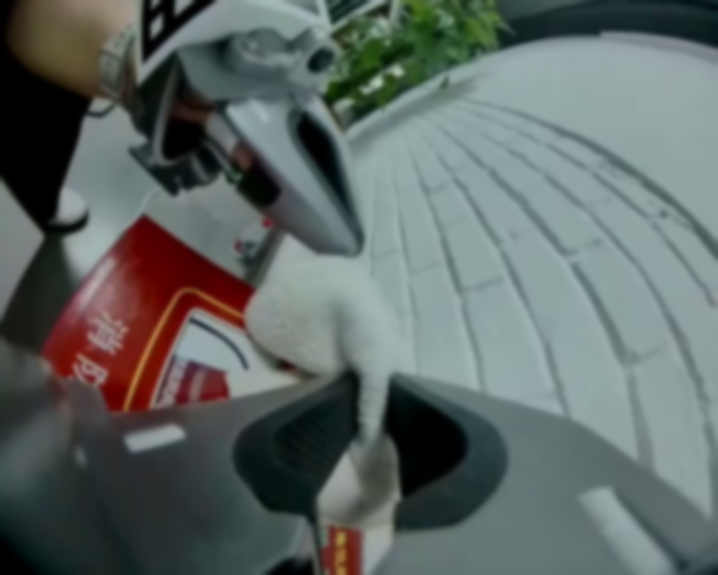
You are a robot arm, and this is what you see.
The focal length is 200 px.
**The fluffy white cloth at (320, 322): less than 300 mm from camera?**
Yes

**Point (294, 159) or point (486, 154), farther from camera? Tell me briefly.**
Probably point (486, 154).

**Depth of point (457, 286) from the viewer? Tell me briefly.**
Maybe 223 mm.

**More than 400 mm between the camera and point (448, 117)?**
Yes

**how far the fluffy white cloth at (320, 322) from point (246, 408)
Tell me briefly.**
About 61 mm, straight-line.

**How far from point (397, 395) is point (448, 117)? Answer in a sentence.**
I get 872 mm.

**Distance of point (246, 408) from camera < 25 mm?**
No

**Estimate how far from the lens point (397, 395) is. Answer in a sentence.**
It's 92 mm away.

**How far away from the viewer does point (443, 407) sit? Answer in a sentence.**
The camera is 63 mm from point (443, 407).

